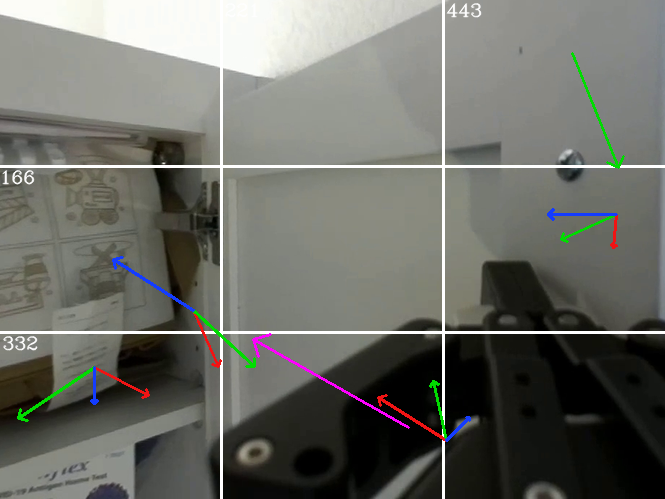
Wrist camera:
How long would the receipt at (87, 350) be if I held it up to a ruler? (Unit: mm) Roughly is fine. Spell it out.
Seventy-nine millimetres.
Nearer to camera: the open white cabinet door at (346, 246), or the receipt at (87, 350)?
The open white cabinet door.
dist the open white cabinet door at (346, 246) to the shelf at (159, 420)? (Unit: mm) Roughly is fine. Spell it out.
Two hundred fifty-eight millimetres.
